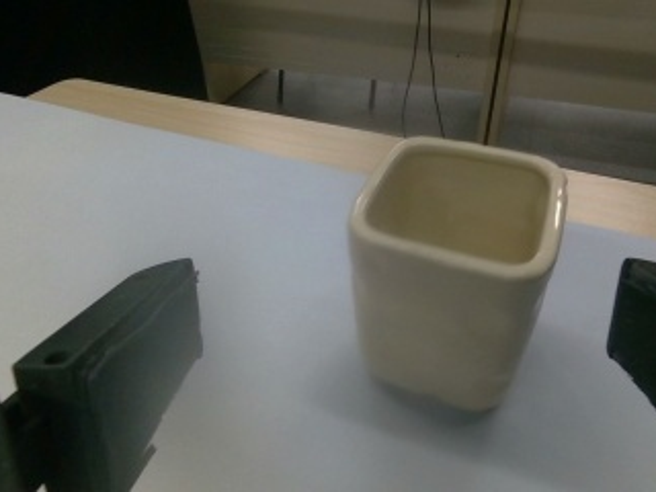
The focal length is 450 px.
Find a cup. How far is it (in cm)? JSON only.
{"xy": [456, 218], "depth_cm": 22.9}
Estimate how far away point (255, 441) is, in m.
0.22
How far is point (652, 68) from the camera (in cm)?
122.4
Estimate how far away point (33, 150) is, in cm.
43.7
